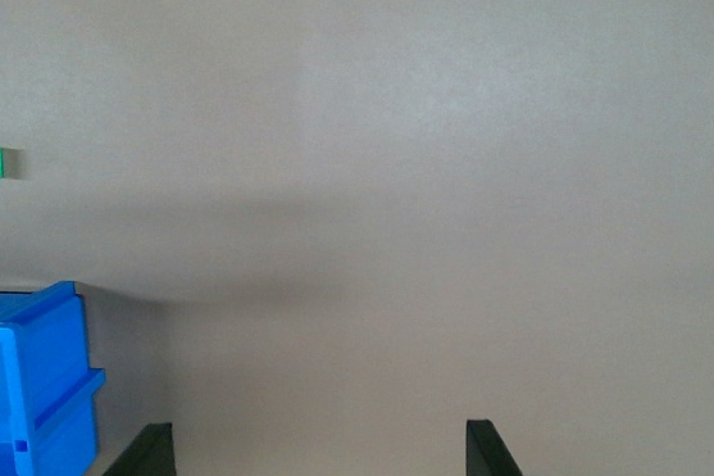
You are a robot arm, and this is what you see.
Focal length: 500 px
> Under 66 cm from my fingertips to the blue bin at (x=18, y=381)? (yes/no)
Yes
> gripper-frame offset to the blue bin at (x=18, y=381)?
30.3 cm to the left; 10.0 cm down; 29.5 cm forward
